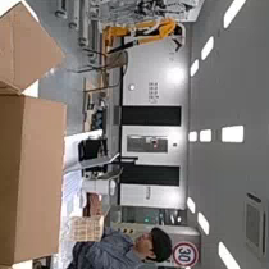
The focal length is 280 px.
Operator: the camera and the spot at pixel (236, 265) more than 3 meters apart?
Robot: Yep.
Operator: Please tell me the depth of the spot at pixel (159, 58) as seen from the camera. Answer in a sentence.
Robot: The spot at pixel (159, 58) lies at roughly 9.20 meters from the camera.
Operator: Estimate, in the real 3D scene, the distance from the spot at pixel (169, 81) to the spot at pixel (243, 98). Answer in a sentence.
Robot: The distance of the spot at pixel (169, 81) from the spot at pixel (243, 98) is about 4.48 meters.
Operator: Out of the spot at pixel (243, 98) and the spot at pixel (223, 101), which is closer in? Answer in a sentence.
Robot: Of the two, the spot at pixel (243, 98) and the spot at pixel (223, 101), the one nearest the camera is the spot at pixel (243, 98).
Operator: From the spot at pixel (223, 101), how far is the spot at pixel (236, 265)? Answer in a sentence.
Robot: The spot at pixel (223, 101) and the spot at pixel (236, 265) sit about 3.22 meters from each other.
